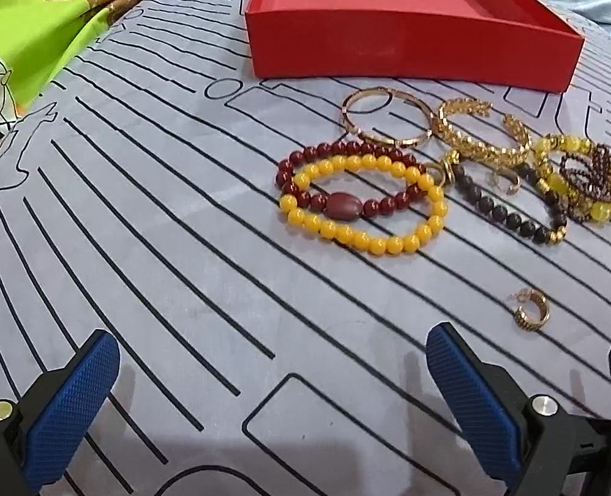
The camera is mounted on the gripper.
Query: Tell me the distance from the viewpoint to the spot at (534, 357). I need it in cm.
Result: Approximately 12.9 centimeters.
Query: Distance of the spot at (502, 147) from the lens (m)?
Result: That's 0.196 meters.
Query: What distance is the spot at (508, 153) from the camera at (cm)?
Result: The depth is 17.8 centimeters.
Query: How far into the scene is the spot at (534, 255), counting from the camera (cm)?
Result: I'd say 15.6 centimeters.
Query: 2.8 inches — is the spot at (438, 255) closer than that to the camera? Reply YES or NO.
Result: NO
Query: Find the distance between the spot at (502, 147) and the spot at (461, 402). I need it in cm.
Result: Close to 16.2 centimeters.
